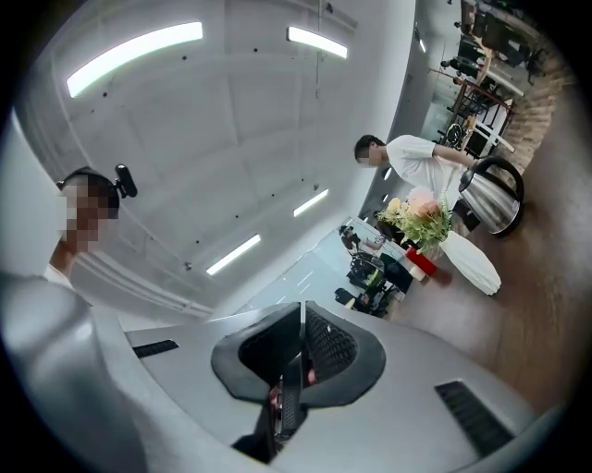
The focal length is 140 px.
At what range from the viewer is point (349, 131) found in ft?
9.431

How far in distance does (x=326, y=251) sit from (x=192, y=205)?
319.9 centimetres

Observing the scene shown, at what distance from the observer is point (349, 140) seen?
3.042 metres

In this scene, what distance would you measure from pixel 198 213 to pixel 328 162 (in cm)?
356.0

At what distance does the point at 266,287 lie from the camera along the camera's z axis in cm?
324.2

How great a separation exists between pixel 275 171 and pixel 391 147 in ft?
8.678

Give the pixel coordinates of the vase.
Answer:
[471, 261]

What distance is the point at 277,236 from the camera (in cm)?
390.3

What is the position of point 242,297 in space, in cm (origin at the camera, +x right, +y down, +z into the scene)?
(-142.5, 146.8, 305.5)

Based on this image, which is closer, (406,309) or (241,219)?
(406,309)

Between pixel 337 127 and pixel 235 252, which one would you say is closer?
pixel 235 252

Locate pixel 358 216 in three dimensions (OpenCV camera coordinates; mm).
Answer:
(1874, -645, 4486)

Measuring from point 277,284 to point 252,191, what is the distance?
2228mm

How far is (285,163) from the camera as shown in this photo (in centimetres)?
300.1

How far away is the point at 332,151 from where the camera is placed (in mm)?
3433

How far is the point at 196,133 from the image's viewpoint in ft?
4.770

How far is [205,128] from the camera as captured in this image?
59.20 inches

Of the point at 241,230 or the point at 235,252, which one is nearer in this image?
the point at 235,252
